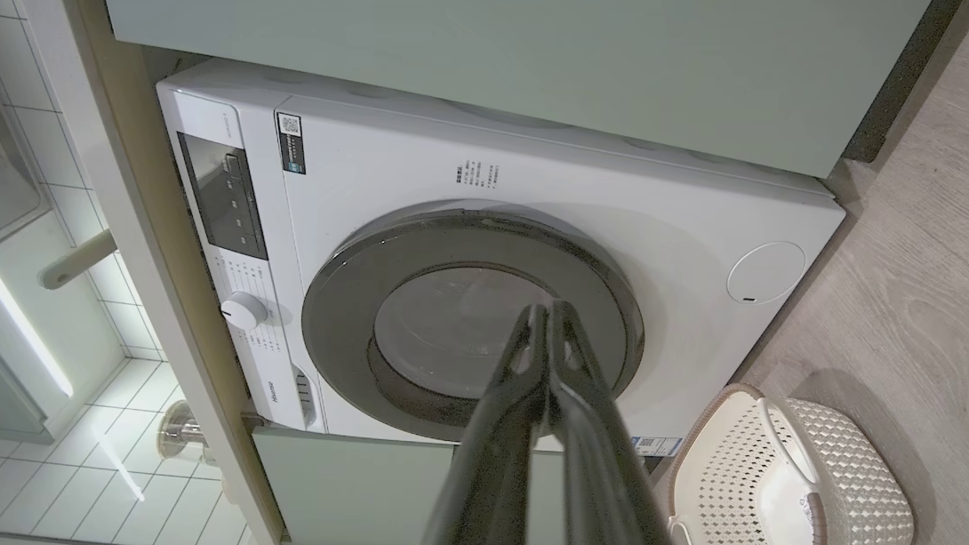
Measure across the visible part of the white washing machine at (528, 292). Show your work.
True size ≈ 82.3 cm
Endpoints: (198, 232), (760, 335)
Size in the image = sqrt((760 - 198)^2 + (335 - 232)^2) = 571 px
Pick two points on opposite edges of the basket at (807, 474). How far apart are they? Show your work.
True size ≈ 29.5 cm
Endpoints: (671, 474), (891, 474)
Size in the image = 891 - 671 = 220 px
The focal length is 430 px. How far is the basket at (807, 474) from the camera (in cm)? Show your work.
Depth = focal length * true size / size in the image = 430 * 29.5 / 220 = 57.7 cm
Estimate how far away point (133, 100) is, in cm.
45.7
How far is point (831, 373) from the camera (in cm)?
58.5
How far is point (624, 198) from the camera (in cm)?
52.5
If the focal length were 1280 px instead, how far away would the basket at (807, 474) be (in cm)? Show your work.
Depth = focal length * true size / size in the image = 1280 * 29.5 / 220 = 171.6 cm
